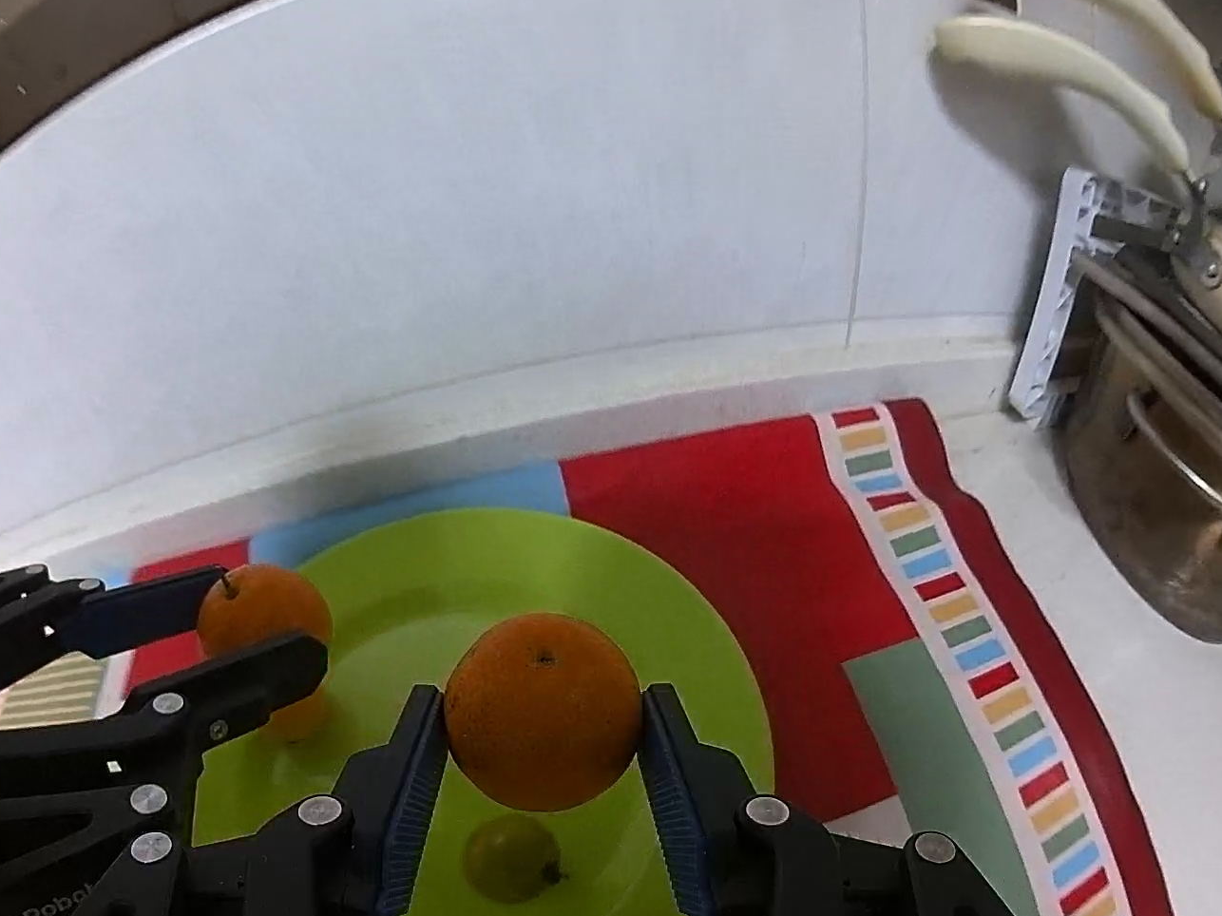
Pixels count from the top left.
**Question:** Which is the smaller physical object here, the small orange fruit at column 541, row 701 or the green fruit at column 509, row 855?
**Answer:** The green fruit

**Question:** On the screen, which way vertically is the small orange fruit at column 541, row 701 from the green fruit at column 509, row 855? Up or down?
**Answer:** Up

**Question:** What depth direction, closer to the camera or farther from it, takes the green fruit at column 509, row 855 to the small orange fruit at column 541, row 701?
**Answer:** Closer

